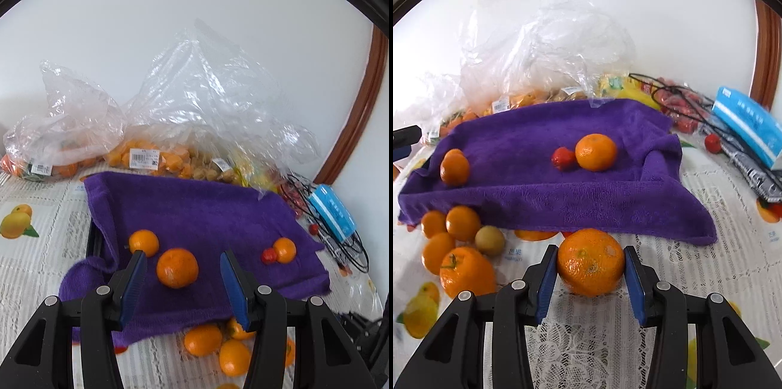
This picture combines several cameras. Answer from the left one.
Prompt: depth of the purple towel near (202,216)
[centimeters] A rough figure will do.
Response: 29

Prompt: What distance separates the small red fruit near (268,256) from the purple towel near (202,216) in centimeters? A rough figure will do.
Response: 12

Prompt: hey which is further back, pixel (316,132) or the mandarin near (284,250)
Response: pixel (316,132)

